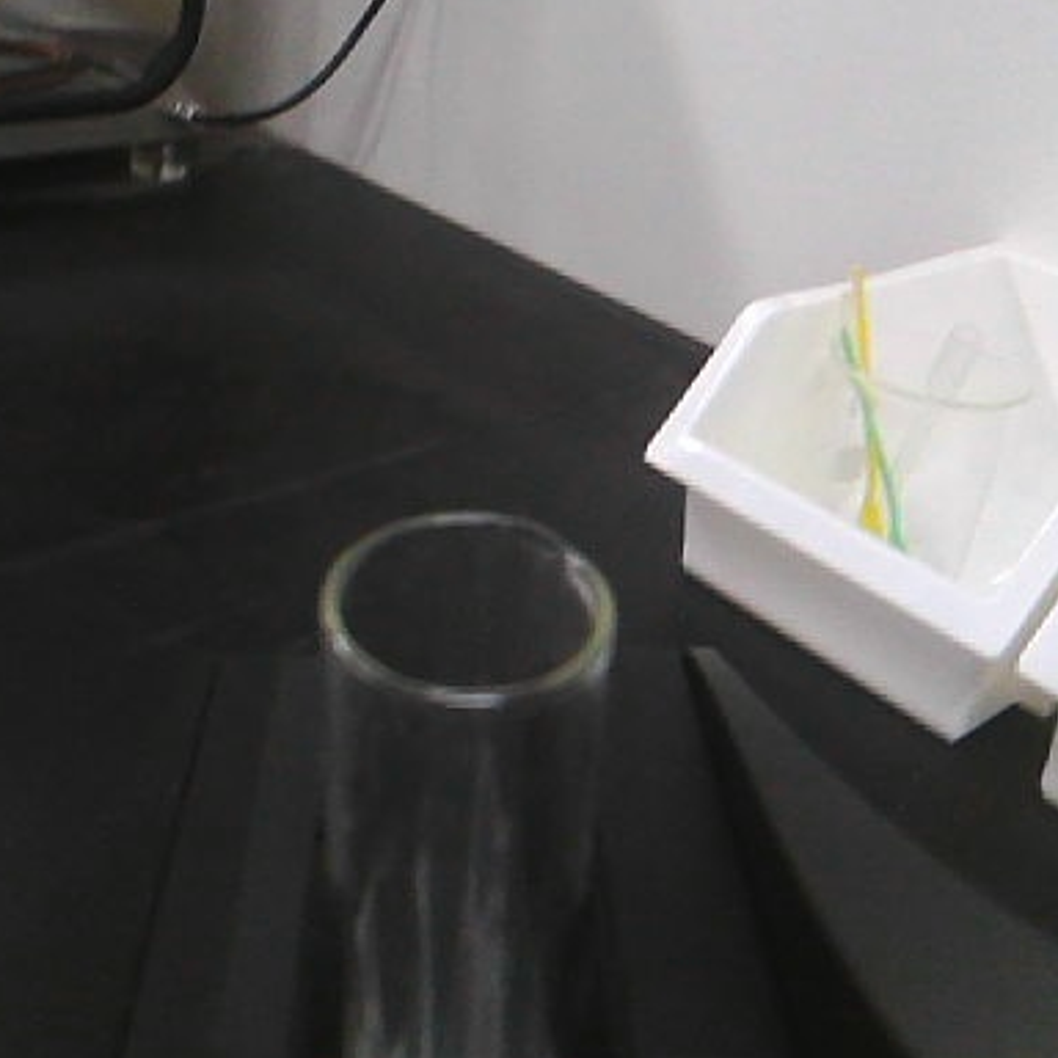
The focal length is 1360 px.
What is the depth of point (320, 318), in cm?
85.0
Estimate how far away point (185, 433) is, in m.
0.687
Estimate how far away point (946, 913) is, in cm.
7.8
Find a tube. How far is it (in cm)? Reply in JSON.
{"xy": [453, 827], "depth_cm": 9.1}
